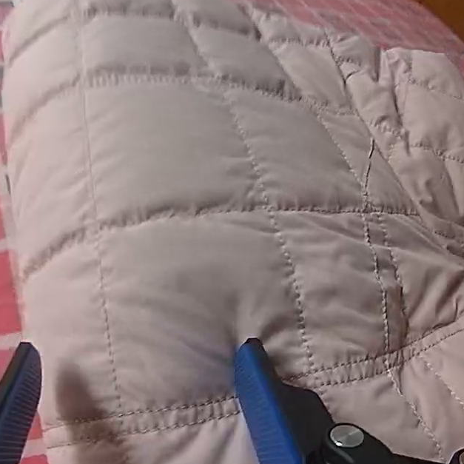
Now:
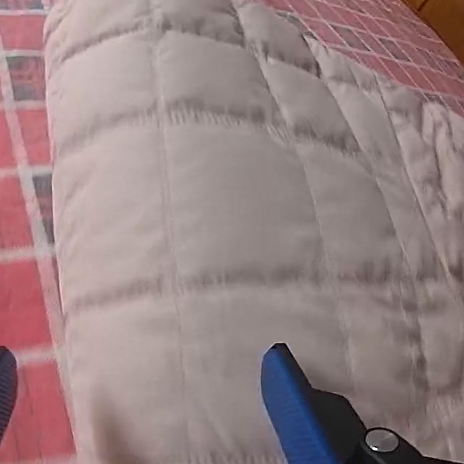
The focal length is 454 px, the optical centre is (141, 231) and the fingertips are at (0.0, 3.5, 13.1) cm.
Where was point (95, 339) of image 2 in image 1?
[34, 298]
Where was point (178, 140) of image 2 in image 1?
[97, 101]
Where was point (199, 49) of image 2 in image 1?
[123, 25]
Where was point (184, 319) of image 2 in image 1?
[105, 258]
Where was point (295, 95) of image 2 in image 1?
[224, 51]
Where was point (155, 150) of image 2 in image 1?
[77, 114]
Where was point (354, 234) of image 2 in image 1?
[294, 163]
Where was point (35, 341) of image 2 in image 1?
[7, 327]
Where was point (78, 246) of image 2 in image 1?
[23, 218]
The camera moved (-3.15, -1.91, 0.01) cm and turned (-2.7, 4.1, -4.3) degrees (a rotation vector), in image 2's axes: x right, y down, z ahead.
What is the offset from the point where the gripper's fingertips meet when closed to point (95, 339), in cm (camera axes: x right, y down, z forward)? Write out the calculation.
Same point in image 1: (34, 298)
Lens distortion: small
Without the rotation = (34, 298) rotated by (2.7, -4.1, 4.3) degrees = (-4, 268)
Disparity in x = -4 - 95 = -99 px
Pixels from centre = -4 - 141 = -145 px
Depth = (focal length * move right - pixels from centre * move ahead) / disparity = (454 * (-3.15) - (-145) * 0.01) / (-99) = (-1430.1 - (-1.45)) / (-99) = -1428.65 / (-99) = 14.4 cm
Right of the camera = (x - centre x) * depth / focal length = (95 - 141) * 14.4 / 454 = -1.5 cm
Down from the camera = (y - centre y) * depth / focal length = (339 - 231) * 14.4 / 454 = 3.4 cm
Offset = (right, down, depth) - fingertips = (-1.5, 3.4, 14.4) - (0.0, 3.5, 13.1) = (-1.5, -0.1, 1.3) cm
If I closed now, would that point be between the fingertips? maybe
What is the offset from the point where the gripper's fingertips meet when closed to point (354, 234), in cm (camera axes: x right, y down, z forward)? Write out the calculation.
Same point in image 1: (294, 163)
Lens distortion: too large to triangulate
Depth by eye ~ 16.2 cm
Right of the camera ~ 8.3 cm
Down from the camera ~ 0.1 cm
Offset = (right, down, depth) - fingertips = (8.3, 0.1, 16.2) - (0.0, 3.5, 13.1) = (8.3, -3.4, 3.1) cm
If I closed now, would that point be between the fingertips? no
